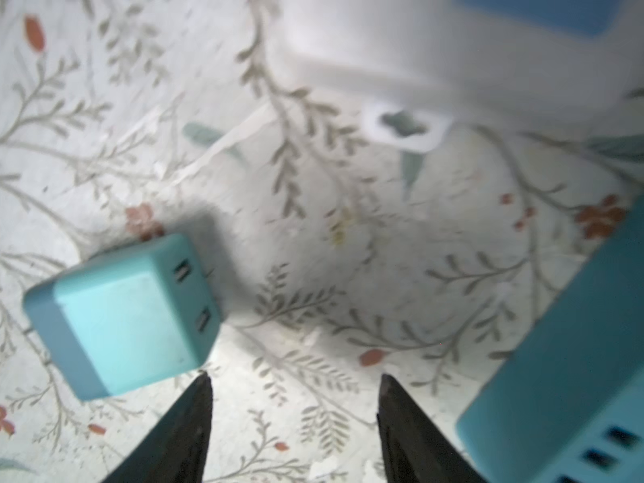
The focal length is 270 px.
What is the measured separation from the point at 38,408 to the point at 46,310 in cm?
8.2

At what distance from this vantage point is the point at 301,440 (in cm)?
12.7

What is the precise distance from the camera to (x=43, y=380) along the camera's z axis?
4.33 inches

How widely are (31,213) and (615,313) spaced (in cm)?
20.3

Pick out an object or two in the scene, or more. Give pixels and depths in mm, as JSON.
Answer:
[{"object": "teal universal adapter", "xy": [593, 334], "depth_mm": 99}, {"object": "teal cube plug", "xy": [124, 313], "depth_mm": 77}]

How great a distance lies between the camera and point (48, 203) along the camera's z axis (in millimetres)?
89

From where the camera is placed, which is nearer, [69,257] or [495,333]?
[69,257]

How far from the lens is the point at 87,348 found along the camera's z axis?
0.260 ft

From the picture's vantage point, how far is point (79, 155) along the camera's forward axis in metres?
0.09

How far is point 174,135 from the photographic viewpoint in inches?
3.40

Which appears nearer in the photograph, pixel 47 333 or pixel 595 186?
pixel 47 333

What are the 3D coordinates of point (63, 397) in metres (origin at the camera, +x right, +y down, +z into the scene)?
(-0.117, 0.066, 0.113)

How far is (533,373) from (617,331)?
1.11 inches

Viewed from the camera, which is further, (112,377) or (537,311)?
(537,311)

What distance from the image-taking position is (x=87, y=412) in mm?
116

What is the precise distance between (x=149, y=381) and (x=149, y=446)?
3.0cm

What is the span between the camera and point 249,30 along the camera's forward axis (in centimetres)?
8.0

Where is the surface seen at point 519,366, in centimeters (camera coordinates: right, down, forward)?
(7.6, 4.6, 11.5)
